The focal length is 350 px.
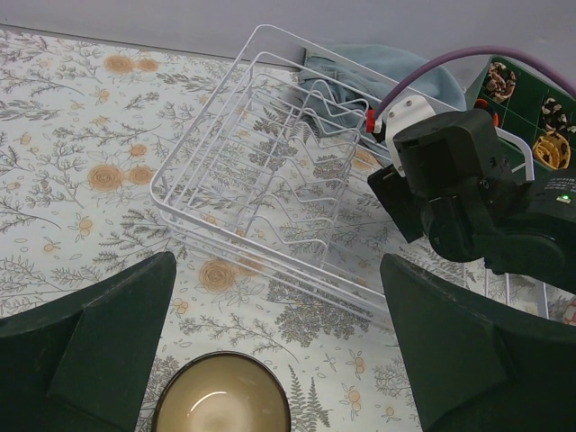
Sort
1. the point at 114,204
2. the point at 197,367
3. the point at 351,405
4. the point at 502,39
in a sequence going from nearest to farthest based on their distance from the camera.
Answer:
the point at 197,367 < the point at 351,405 < the point at 114,204 < the point at 502,39

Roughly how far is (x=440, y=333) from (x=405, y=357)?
0.032 meters

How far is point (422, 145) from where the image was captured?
26.9 centimetres

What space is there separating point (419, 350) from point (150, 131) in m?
0.452

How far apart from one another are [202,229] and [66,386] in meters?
0.351

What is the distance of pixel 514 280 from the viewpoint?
0.506 metres

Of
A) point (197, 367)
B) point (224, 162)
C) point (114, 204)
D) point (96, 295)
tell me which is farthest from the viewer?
point (224, 162)

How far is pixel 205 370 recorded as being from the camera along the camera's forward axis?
311 millimetres

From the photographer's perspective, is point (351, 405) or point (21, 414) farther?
point (351, 405)

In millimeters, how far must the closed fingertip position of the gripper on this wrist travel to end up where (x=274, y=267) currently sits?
270

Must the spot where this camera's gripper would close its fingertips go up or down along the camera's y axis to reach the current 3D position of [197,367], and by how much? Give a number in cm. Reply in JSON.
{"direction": "down", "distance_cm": 11.0}

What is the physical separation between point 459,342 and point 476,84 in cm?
64.6

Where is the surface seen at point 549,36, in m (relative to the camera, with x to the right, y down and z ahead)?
(0.499, -0.340, 0.649)

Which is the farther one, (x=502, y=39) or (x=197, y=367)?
(x=502, y=39)

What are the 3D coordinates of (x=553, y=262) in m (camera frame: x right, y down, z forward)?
(0.176, 0.028, 0.224)

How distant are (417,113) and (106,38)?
1.673 ft

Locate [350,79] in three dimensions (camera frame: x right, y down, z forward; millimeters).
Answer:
(98, -197, 497)

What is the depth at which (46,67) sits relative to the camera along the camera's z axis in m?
0.482

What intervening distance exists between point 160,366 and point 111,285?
0.915 ft

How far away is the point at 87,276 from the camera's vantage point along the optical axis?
36.6 cm

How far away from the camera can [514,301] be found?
0.488m

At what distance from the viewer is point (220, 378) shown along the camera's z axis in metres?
0.323

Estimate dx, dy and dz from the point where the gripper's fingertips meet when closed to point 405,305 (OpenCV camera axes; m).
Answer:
(0.045, 0.012, -0.026)

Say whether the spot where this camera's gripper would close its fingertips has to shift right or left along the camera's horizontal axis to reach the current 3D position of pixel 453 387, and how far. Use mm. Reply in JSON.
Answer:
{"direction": "right", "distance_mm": 46}

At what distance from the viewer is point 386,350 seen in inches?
16.08

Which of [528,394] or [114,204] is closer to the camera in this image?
[528,394]

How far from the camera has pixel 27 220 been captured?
14.88 inches
